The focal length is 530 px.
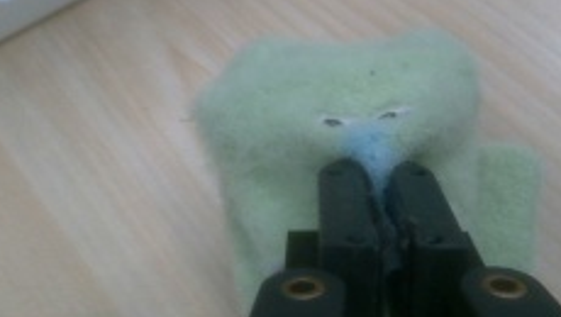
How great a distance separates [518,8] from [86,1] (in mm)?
178

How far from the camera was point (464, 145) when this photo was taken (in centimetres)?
15.5

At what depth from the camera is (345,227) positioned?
0.08 meters

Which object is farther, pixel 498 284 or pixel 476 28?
pixel 476 28

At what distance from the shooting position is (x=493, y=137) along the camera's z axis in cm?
18.4

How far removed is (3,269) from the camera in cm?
17.1

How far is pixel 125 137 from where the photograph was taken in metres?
0.19

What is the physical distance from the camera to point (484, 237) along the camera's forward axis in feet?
0.53

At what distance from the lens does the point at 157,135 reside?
19.3 centimetres

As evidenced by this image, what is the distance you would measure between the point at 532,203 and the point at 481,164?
0.067 ft

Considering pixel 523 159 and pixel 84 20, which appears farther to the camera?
pixel 84 20

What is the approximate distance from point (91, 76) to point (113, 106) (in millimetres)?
17

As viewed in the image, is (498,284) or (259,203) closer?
(498,284)

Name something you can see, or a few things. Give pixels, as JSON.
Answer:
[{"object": "pale green fluffy folded cloth", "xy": [354, 118]}]

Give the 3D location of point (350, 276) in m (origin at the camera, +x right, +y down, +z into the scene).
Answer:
(0.011, 0.018, 0.079)

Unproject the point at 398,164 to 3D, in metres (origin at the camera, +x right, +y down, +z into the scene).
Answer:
(0.026, 0.001, 0.114)

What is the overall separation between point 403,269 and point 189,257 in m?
0.10

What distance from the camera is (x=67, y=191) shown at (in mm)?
184
